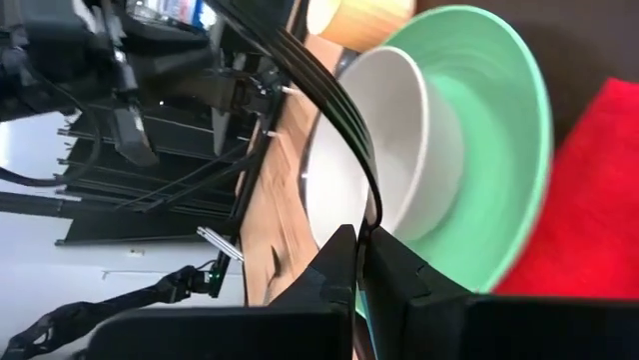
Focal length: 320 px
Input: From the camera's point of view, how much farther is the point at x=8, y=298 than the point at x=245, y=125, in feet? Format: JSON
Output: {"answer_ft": 4.7}
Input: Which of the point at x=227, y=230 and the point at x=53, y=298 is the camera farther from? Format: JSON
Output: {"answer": "point at x=53, y=298"}
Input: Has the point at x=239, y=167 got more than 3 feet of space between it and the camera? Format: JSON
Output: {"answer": false}
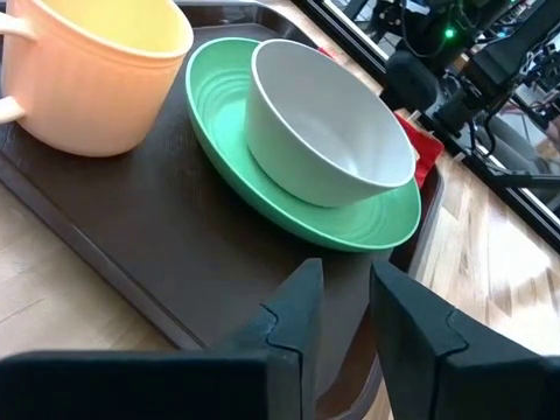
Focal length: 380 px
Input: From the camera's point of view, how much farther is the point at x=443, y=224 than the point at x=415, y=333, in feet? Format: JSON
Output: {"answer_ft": 1.3}
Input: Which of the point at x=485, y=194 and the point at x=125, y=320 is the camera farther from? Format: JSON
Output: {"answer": "point at x=485, y=194"}
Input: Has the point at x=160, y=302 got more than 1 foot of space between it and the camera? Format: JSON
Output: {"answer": false}
